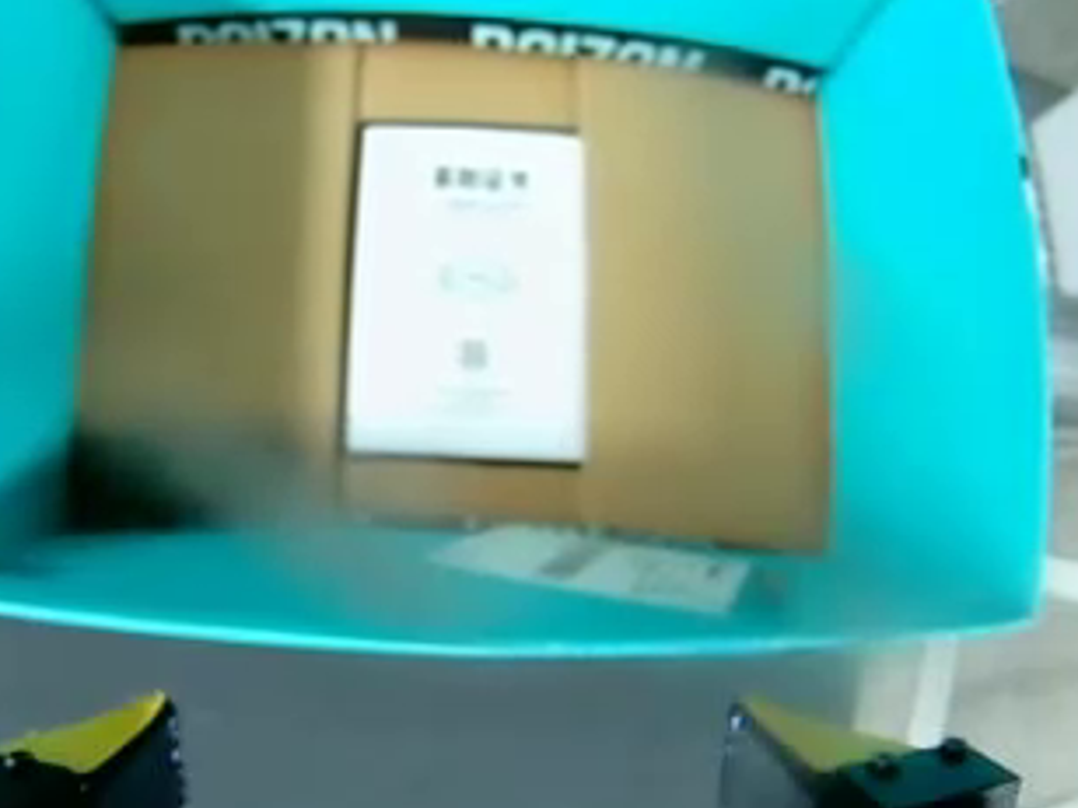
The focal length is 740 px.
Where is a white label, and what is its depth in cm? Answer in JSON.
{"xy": [470, 211], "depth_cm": 34.7}
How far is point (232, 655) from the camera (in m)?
0.350
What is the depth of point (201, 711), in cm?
35.0
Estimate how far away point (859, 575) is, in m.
0.288
